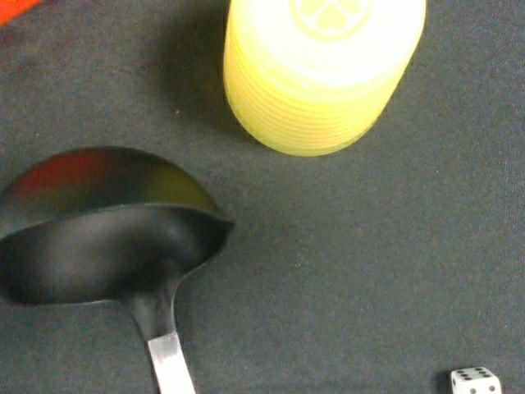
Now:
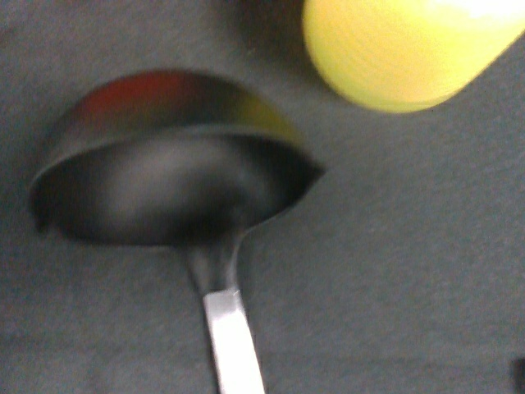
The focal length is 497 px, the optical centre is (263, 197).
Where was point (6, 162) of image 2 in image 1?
out of view
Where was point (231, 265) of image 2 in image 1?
[170, 311]
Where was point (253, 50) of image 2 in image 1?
[176, 111]
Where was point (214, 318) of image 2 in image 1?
[157, 362]
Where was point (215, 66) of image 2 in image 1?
[142, 128]
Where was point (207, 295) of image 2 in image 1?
[150, 341]
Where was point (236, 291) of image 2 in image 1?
[175, 335]
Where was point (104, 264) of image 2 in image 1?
[54, 319]
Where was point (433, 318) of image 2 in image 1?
[359, 340]
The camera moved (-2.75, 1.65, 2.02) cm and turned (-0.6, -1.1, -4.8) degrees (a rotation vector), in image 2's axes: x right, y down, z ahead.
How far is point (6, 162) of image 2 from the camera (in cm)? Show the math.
Match in image 1: out of view, so can't triangulate
Depth by eye ≈ 20.9 cm
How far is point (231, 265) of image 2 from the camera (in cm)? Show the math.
Match in image 1: (170, 311)
Lens distortion: small
Corrected for the turn = (170, 311) rotated by (0.6, 1.1, 4.8) degrees = (171, 297)
Shift in x = 171 - 231 = -60 px
Pixels from centre = 171 - 263 = -92 px
Depth = (focal length × move right - pixels from centre × move ahead) / shift = (497 × (-2.75) - (-92) × 2.02) / (-60) = (-1366.75 - (-185.84)) / (-60) = -1180.91 / (-60) = 19.7 cm
